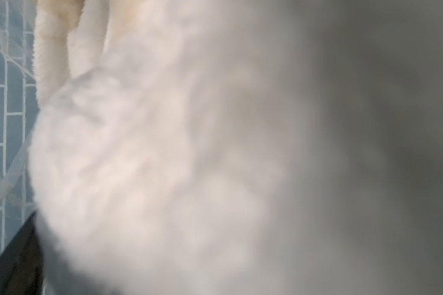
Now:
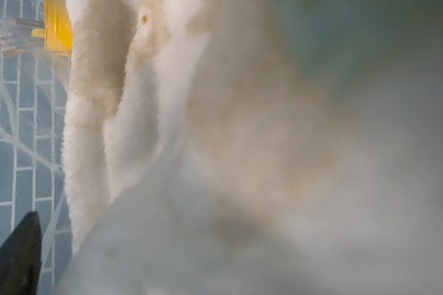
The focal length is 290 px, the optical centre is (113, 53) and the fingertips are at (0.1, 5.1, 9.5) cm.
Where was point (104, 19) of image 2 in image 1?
out of view
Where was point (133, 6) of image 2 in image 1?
out of view
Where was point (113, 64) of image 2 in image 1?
out of view
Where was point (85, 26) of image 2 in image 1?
out of view
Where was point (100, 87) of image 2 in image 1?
[64, 3]
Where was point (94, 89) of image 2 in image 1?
[59, 5]
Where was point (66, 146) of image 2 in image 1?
[36, 56]
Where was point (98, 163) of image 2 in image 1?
[63, 70]
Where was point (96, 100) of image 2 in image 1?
[61, 15]
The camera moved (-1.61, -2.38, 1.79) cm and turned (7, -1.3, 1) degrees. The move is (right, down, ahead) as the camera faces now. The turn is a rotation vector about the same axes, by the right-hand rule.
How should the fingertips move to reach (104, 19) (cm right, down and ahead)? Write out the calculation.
In image 1: out of view, so can't triangulate
Estimated depth ~ 15.4 cm
Right of the camera = (x - centre x) * depth / focal length = (104 - 113) * 15.4 / 290 = -0.5 cm
Down from the camera = (y - centre y) * depth / focal length = (19 - 53) * 15.4 / 290 = -1.8 cm
From the fingertips = (right, down, depth) - fingertips = (-0.5, -1.8, 15.4) - (0.1, 5.1, 9.5) = (-0.6, -6.9, 5.9) cm
If I closed now, would that point be between the fingertips? no
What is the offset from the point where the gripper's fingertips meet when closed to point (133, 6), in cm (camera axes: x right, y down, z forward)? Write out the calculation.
In image 1: out of view, so can't triangulate
Estimated depth ~ 15.8 cm
Right of the camera ~ 1.1 cm
Down from the camera ~ -2.4 cm
From the fingertips = (right, down, depth) - fingertips = (1.1, -2.4, 15.8) - (0.1, 5.1, 9.5) = (1.0, -7.5, 6.3) cm
If I closed now, would that point be between the fingertips? no
